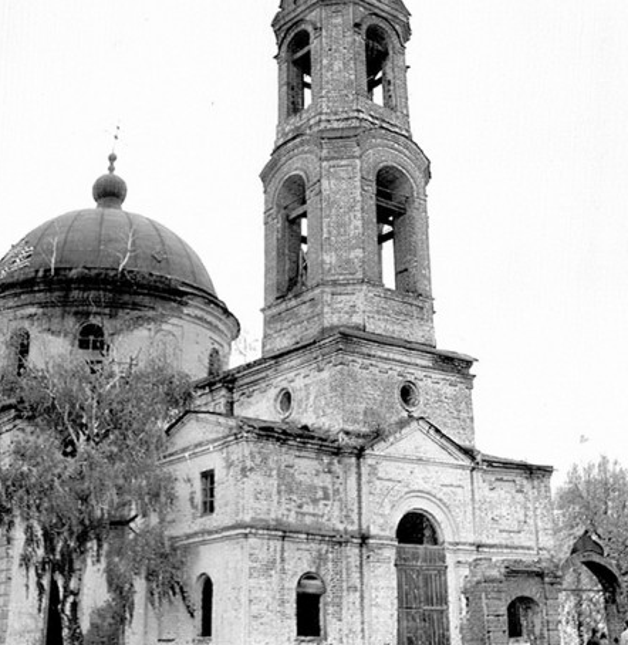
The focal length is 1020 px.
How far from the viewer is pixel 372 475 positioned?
2232 cm

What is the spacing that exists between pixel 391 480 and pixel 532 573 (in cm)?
356

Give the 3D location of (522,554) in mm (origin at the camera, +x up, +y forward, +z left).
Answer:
(-5432, 24376, -4884)

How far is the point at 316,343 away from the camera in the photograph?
23218 mm

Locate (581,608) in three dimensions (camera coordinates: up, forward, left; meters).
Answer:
(-12.12, 44.31, -11.38)

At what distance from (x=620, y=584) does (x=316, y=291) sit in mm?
9070

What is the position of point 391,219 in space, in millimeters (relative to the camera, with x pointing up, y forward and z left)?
(2667, 26188, -1999)

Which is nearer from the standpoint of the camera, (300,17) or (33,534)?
(33,534)

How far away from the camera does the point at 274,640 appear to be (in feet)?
66.0

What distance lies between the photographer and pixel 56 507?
20.4 meters

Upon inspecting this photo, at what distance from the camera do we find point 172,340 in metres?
29.0

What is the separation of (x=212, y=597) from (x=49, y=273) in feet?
37.8

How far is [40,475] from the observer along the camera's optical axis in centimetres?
2059

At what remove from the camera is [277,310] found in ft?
82.2

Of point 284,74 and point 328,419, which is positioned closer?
point 328,419

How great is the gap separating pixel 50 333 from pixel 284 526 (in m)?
10.8

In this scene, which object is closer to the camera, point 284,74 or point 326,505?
point 326,505

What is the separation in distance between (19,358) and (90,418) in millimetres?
7216

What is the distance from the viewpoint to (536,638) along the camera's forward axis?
21.0 m

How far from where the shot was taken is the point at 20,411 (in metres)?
25.2

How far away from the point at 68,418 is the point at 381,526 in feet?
23.4
